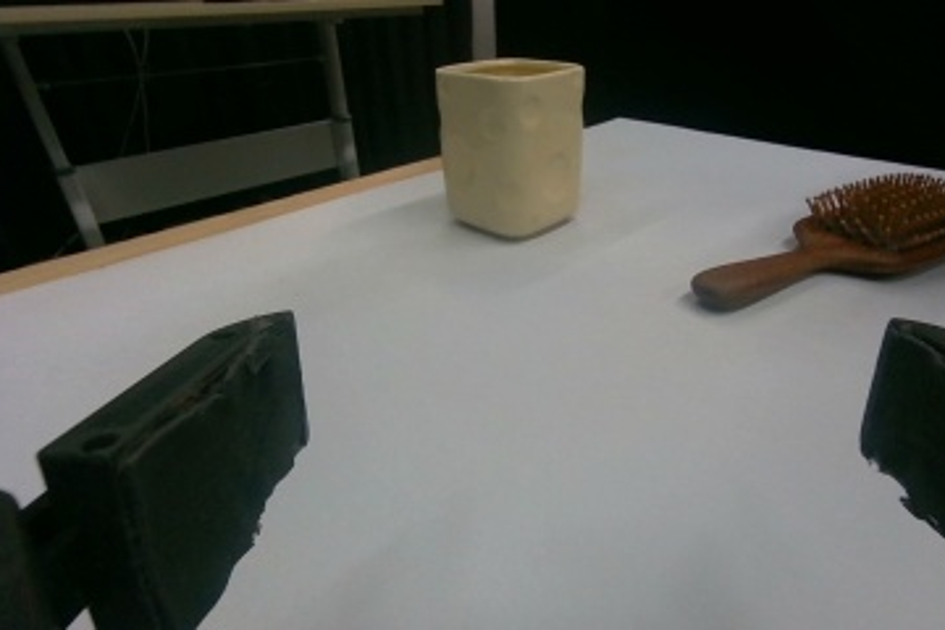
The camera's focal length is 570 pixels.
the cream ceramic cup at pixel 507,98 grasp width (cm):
9.8
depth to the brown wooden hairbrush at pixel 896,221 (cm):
36.6
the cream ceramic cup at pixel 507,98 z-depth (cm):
35.1
